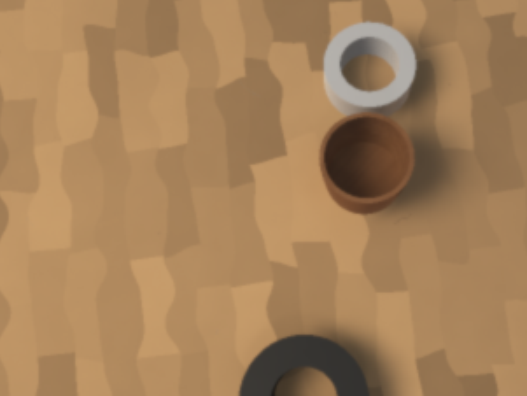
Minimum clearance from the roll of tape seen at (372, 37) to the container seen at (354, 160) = 10 mm
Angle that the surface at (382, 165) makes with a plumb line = 90 deg
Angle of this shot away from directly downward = 17 deg
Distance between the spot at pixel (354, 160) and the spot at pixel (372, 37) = 67 mm
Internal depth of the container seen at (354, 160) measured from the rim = 30 mm
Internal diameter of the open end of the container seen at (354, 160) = 42 mm
